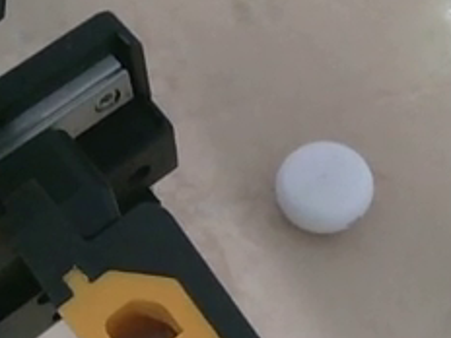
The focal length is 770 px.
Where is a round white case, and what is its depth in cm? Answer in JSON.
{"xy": [325, 187], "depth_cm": 38.7}
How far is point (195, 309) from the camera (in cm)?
13.2
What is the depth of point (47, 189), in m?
0.132
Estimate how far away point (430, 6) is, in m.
0.451
